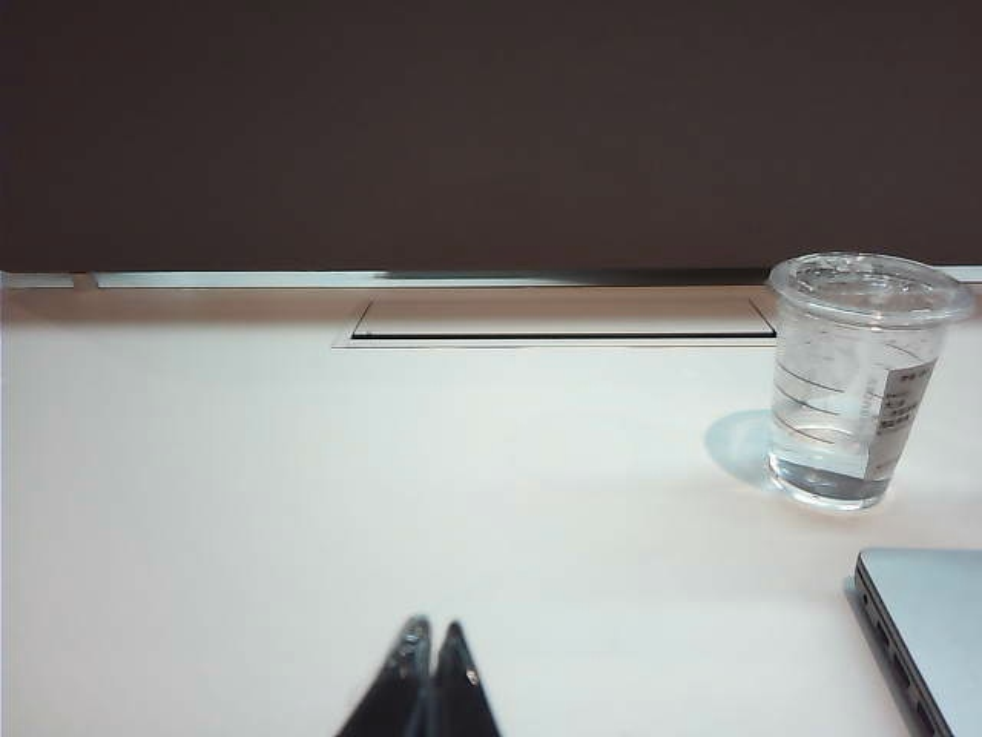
the labelled cup at (861, 384) lateral displacement	right by 19.1 cm
gripper advance to level with the labelled cup at (861, 384)	25.0 cm
